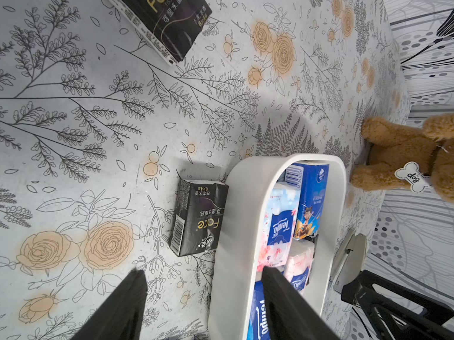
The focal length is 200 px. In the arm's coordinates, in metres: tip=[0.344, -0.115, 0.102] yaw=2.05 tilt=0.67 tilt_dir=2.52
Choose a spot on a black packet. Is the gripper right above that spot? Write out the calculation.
Black packet: pixel (201, 195)
Spot straight below the gripper: (137, 210)
Offset right in the image ≈ 0.049 m
Offset up in the image ≈ 0.010 m
Image right, in the arm's axes = (cos(yaw), sin(yaw)) = (cos(2.05), sin(2.05)) = (-0.461, 0.887)
Image up, in the arm's axes = (-sin(yaw), cos(yaw)) = (-0.887, -0.461)
Move = offset right × image right + offset up × image up = 0.049 × (-0.461, 0.887) + 0.010 × (-0.887, -0.461) = (-0.031, 0.039) m
Goal = tip + move = (0.344, -0.115) + (-0.031, 0.039) = (0.313, -0.076) m
Distance to move = √((-0.031)² + 0.039²) = 0.050 m
Lined up (within 0.02 m)? 0.050 ≥ 0.02, so no
